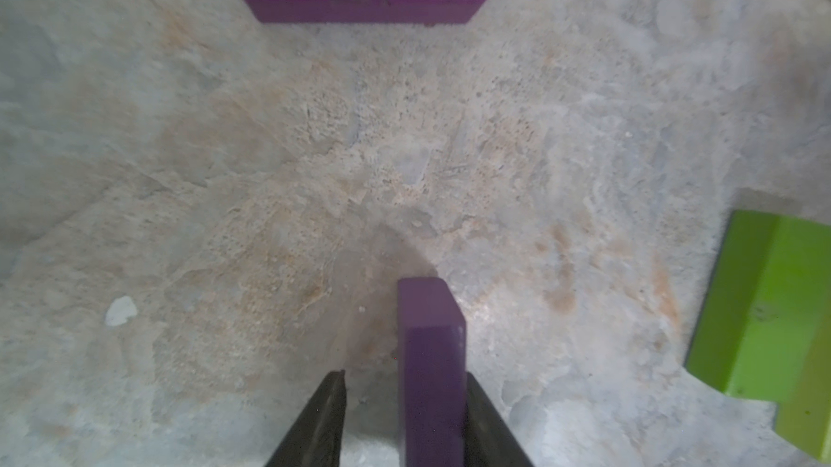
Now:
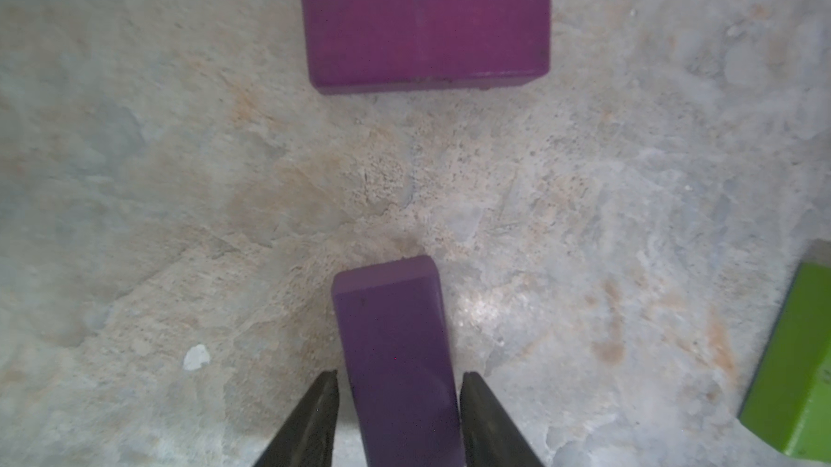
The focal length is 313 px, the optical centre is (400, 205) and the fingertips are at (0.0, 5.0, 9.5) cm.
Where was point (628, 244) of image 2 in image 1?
[574, 189]
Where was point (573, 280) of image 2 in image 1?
[523, 225]
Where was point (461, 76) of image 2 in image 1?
out of view
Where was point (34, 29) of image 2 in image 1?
out of view
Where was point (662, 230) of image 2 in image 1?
[606, 176]
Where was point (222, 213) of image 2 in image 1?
[151, 148]
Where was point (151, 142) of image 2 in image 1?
[69, 65]
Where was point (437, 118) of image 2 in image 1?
[381, 54]
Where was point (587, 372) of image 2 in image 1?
[539, 323]
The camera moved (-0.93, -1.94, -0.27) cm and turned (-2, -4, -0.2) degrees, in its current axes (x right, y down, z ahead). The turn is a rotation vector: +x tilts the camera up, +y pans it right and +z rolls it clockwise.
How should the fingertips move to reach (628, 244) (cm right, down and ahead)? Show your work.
Same point in image 1: (574, 189)
Lens distortion: small
With the camera's turn undone = (574, 189) rotated by (2, 4, 0.2) degrees = (604, 178)
Disparity in y = 178 - 244 = -66 px
Pixels from centre = 178 - 205 = -27 px
Depth = (focal length * move down - pixels from centre * move ahead) / disparity = (313 * (-1.94) - (-27) * (-0.27)) / (-66) = (-607.22 - 7.29) / (-66) = -614.51 / (-66) = 9.3 cm
Right of the camera = (x - centre x) * depth / focal length = (628 - 400) * 9.3 / 313 = 6.8 cm
Down from the camera = (y - centre y) * depth / focal length = (244 - 205) * 9.3 / 313 = 1.2 cm
Offset = (right, down, depth) - fingertips = (6.8, 1.2, 9.3) - (0.0, 5.0, 9.5) = (6.8, -3.8, -0.2) cm
Between the fingers? no
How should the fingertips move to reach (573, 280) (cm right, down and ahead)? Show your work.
Same point in image 1: (523, 225)
Lens distortion: small
With the camera's turn undone = (523, 225) rotated by (2, 4, 0.2) degrees = (549, 215)
Disparity in y = 215 - 280 = -65 px
Pixels from centre = 215 - 205 = 10 px
Depth = (focal length * move down - pixels from centre * move ahead) / disparity = (313 * (-1.94) - 10 * (-0.27)) / (-65) = (-607.22 - (-2.7)) / (-65) = -604.52 / (-65) = 9.3 cm
Right of the camera = (x - centre x) * depth / focal length = (573 - 400) * 9.3 / 313 = 5.1 cm
Down from the camera = (y - centre y) * depth / focal length = (280 - 205) * 9.3 / 313 = 2.2 cm
Offset = (right, down, depth) - fingertips = (5.1, 2.2, 9.3) - (0.0, 5.0, 9.5) = (5.1, -2.8, -0.2) cm
Between the fingers? no
